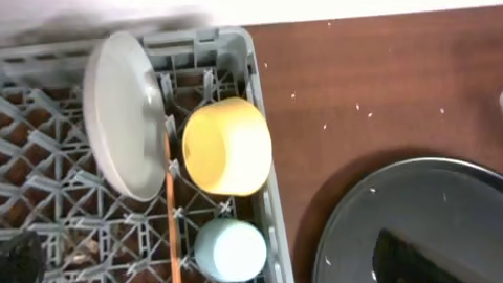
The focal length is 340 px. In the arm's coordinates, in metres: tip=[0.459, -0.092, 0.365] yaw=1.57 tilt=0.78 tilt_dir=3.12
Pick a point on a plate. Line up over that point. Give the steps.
Plate: pixel (125, 117)
Spot straight below the gripper: (203, 243)
Gap right in the image ~ -0.095 m
Gap up in the image ~ 0.139 m
Image right, in the arm's axes = (cos(yaw), sin(yaw)) = (cos(1.57), sin(1.57)) = (0.001, 1.000)
Image up, in the arm's axes = (-sin(yaw), cos(yaw)) = (-1.000, 0.001)
Move = gap right * image right + gap up * image up = -0.095 * (0.001, 1.000) + 0.139 * (-1.000, 0.001) = (-0.139, -0.095) m
Target = tip + move = (0.459, -0.092) + (-0.139, -0.095) = (0.320, -0.187) m
Length of the move = sqrt((-0.139)**2 + (-0.095)**2) = 0.168 m
Lined up already (within 0.02 m)? 0.168 >= 0.02, so no
